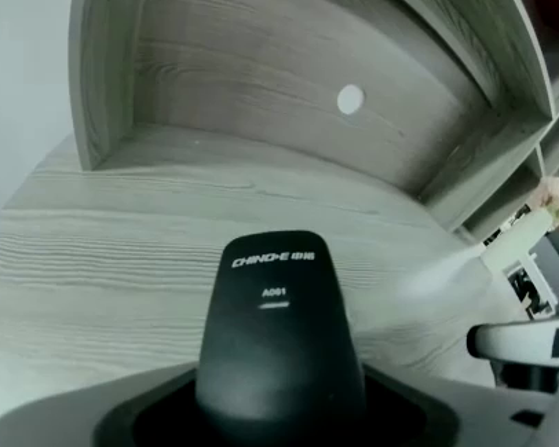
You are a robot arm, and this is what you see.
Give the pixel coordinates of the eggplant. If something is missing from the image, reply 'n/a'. n/a
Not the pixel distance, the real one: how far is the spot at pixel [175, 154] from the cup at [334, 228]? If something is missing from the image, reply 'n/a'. n/a
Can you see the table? yes
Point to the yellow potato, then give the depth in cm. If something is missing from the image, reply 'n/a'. n/a
